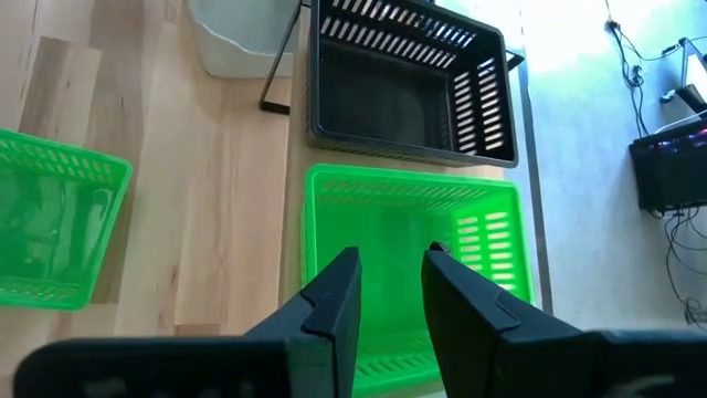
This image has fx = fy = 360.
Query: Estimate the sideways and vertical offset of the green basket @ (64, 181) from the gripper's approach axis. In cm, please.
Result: Shift 25.9 cm left and 3.5 cm down.
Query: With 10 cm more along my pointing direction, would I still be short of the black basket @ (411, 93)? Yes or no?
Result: Yes
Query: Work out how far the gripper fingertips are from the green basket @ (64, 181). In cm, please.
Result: Estimated at 32.2 cm.
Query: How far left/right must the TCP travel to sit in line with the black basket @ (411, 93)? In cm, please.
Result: 3.3 cm right.
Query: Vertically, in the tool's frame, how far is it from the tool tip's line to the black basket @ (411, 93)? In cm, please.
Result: That's 3.4 cm up, gripper frame.
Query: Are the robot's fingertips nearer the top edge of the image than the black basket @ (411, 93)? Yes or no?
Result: No.
